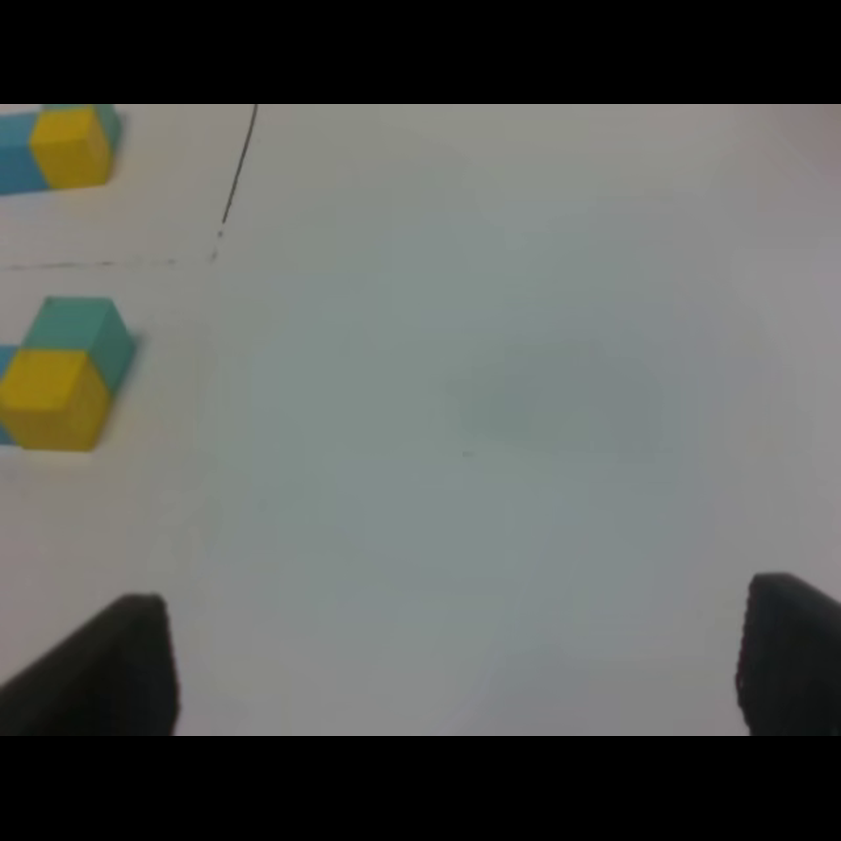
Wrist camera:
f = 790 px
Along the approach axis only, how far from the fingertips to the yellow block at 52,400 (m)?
The yellow block at 52,400 is 0.232 m ahead.
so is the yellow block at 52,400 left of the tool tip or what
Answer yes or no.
yes
